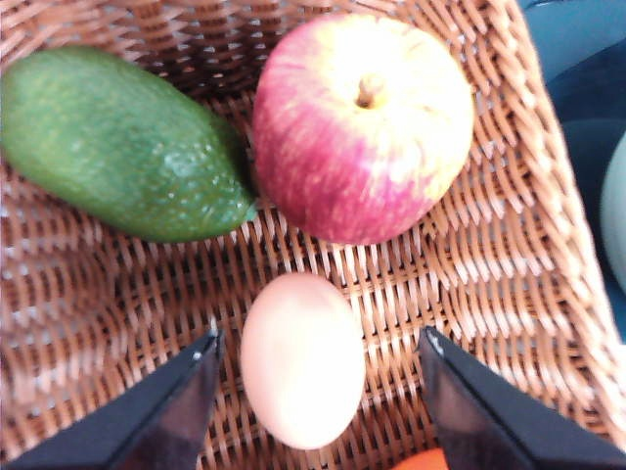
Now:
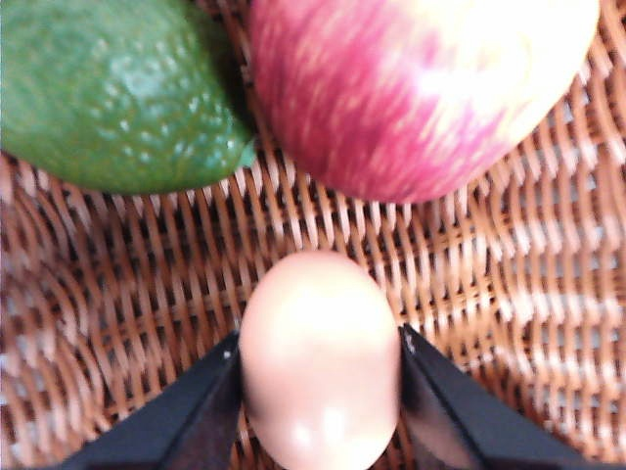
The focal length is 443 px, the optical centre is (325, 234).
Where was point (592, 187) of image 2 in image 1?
[503, 230]
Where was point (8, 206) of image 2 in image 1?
[75, 253]
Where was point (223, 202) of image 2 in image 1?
[232, 248]
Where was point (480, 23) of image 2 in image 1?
[391, 132]
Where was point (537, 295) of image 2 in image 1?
[476, 315]
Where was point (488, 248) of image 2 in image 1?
[439, 280]
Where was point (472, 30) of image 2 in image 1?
[386, 136]
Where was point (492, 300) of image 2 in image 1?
[445, 322]
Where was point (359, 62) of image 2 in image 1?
[318, 156]
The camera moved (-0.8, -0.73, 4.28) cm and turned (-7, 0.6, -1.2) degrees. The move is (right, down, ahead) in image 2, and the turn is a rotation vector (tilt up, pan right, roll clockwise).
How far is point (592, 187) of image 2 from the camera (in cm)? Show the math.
Same point in image 1: (503, 230)
Lens distortion: small
Without the rotation = (503, 230) rotated by (7, -0.6, 1.2) degrees = (500, 179)
Shift in x = 500 - 592 = -92 px
Pixels from centre = 500 - 325 = 175 px
Depth = (focal length * move right - pixels from centre * move ahead) / shift = (443 * (-0.8) - 175 * 4.28) / (-92) = (-354.4 - 749) / (-92) = -1103.4 / (-92) = 12.0 cm
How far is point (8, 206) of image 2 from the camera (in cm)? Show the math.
Same point in image 1: (75, 253)
Lens distortion: small
Without the rotation = (75, 253) rotated by (7, -0.6, 1.2) degrees = (68, 193)
Shift in x = 68 - 8 = 60 px
Pixels from centre = 68 - 325 = -257 px
Depth = (focal length * move right - pixels from centre * move ahead) / shift = (443 * (-0.8) - (-257) * 4.28) / 60 = (-354.4 - (-1099.96)) / 60 = 745.56 / 60 = 12.4 cm
